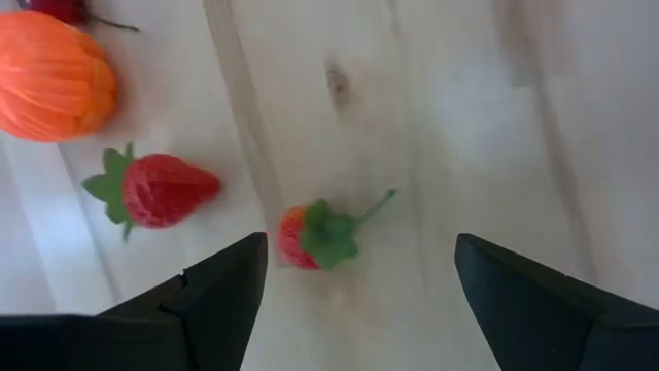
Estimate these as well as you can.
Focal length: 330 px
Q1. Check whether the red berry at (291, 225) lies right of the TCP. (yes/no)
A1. No.

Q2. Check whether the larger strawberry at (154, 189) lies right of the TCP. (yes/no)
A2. No.

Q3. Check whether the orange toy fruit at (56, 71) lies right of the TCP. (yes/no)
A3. No.

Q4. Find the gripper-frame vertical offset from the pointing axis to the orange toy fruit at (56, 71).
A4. 5.4 cm up.

